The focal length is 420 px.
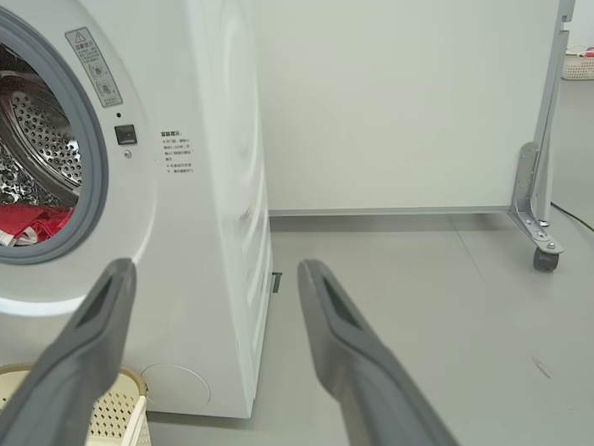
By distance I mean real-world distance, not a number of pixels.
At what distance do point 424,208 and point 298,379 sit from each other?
544mm

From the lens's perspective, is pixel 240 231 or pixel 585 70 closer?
pixel 240 231

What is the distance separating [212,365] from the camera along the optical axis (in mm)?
503

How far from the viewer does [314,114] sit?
0.920 metres

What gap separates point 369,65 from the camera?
0.876 m

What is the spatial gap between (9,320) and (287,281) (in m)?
0.535

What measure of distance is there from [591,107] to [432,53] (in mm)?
1267

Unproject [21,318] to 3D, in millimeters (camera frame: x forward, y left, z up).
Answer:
(479, 357, -126)

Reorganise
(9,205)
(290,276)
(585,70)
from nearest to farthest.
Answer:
(9,205), (290,276), (585,70)

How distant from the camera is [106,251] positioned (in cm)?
44.7

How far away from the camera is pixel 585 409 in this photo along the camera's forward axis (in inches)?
23.85

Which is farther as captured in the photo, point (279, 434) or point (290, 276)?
point (290, 276)

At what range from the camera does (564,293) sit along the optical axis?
2.709 feet

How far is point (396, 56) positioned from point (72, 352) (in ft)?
2.961

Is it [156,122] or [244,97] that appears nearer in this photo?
[156,122]

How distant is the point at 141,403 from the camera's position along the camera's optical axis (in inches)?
17.07

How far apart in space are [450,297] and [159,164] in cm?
62.7

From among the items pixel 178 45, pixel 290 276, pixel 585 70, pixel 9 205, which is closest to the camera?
pixel 178 45

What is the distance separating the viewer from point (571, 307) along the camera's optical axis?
792 millimetres

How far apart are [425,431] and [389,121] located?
35.87 inches

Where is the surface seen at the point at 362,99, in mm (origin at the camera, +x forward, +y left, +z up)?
(908, -127, 253)

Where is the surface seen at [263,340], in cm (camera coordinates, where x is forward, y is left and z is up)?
(69.8, 5.7, -19.6)

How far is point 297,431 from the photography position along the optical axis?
0.566 meters
